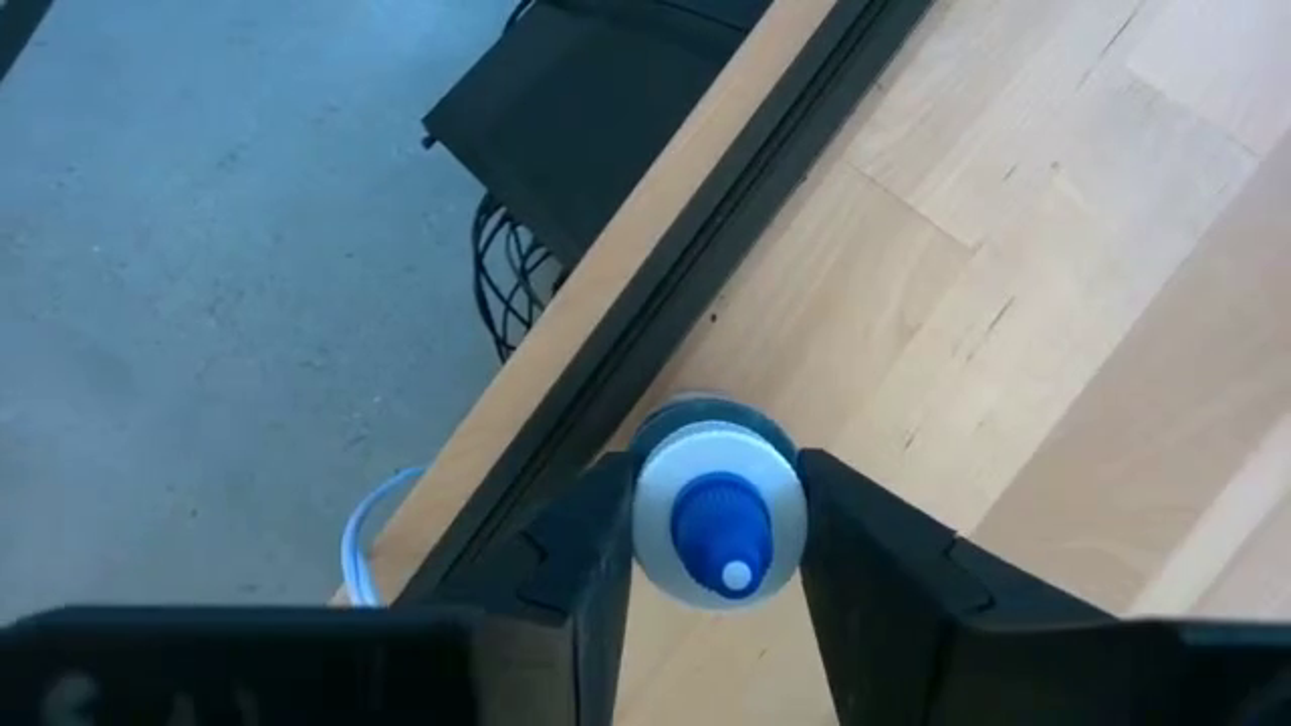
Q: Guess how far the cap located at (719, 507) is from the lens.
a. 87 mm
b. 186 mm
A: a. 87 mm
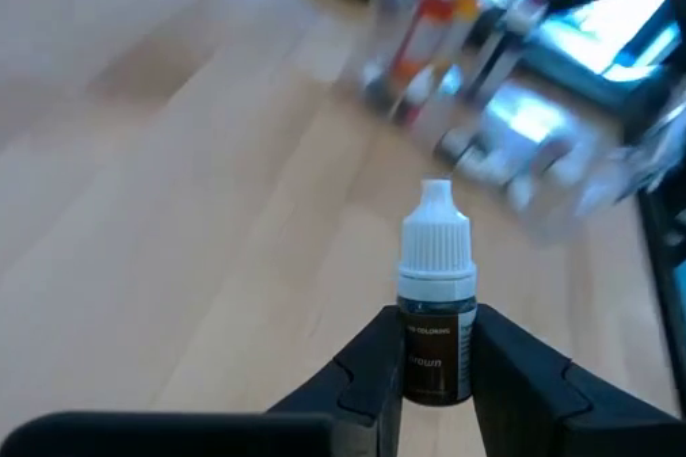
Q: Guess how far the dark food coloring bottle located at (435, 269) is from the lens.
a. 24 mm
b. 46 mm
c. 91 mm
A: c. 91 mm
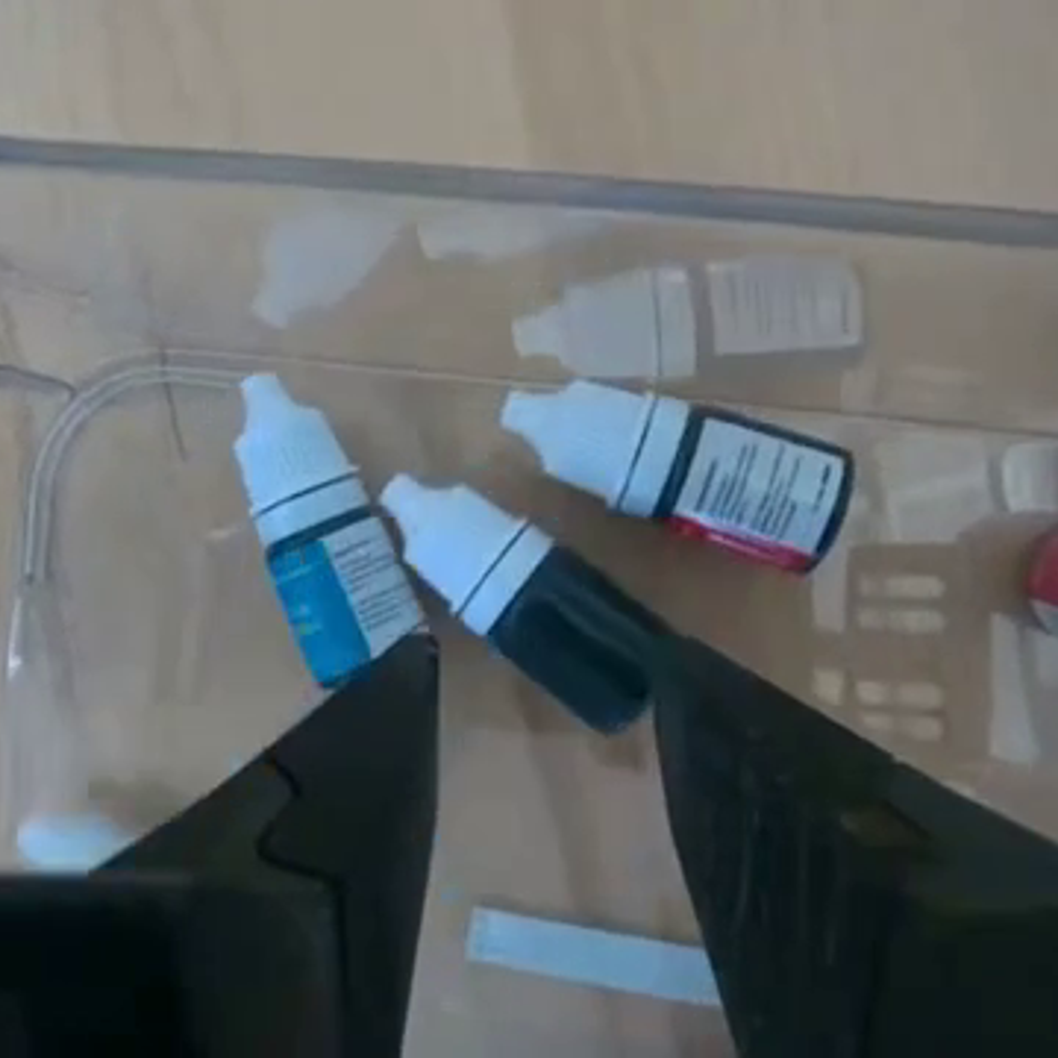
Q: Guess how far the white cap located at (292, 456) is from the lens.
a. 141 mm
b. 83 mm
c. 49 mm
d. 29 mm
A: a. 141 mm
